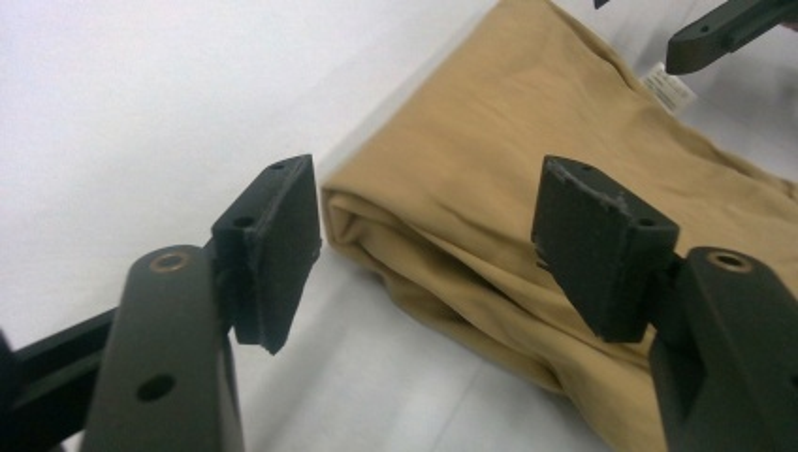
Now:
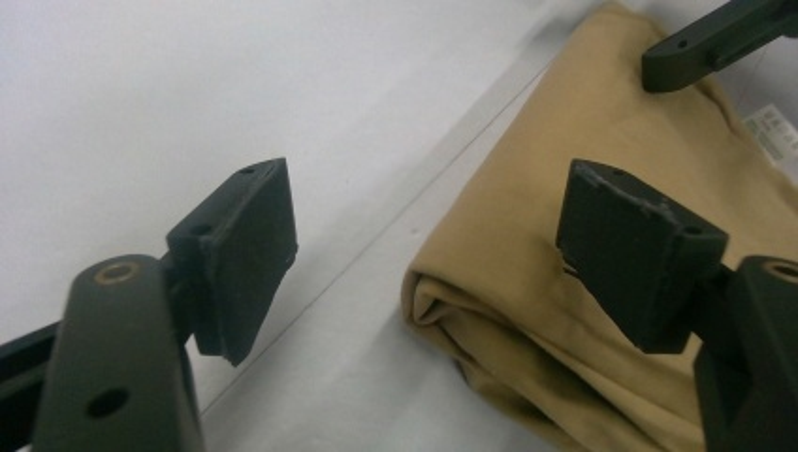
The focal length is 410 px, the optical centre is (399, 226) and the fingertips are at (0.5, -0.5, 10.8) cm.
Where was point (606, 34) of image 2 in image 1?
[511, 16]
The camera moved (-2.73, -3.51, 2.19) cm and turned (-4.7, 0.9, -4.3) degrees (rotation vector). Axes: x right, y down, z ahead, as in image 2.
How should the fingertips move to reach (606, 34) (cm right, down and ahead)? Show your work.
Same point in image 1: (511, 16)
Lens distortion: small
With the camera's turn undone = (511, 16) rotated by (4.7, -0.9, 4.3) degrees = (526, -18)
Shift in x = 526 − 606 = -80 px
Pixels from centre = 526 − 399 = 127 px
Depth = (focal length × move right − pixels from centre × move ahead) / shift = (410 × (-2.73) − 127 × 2.19) / (-80) = (-1119.3 − 278.13) / (-80) = -1397.43 / (-80) = 17.5 cm
Right of the camera ≈ 9.0 cm
Down from the camera ≈ -8.3 cm
Offset = (right, down, depth) − fingertips = (9.0, -8.3, 17.5) − (0.5, -0.5, 10.8) = (8.5, -7.8, 6.7) cm
Would closing now pinch that exact spot? no
